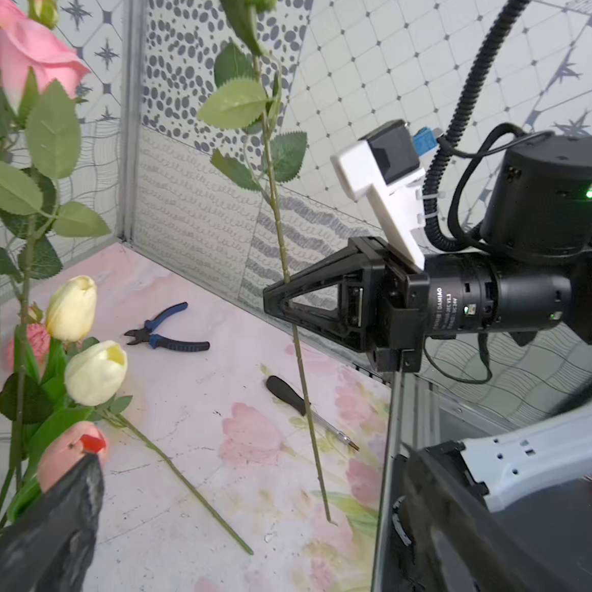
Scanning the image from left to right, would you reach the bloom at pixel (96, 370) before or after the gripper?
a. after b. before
b.

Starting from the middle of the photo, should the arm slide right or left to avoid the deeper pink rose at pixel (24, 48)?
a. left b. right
b.

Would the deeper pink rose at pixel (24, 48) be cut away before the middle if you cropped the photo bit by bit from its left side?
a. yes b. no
a.

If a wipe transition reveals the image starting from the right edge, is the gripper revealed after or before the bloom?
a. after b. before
b.

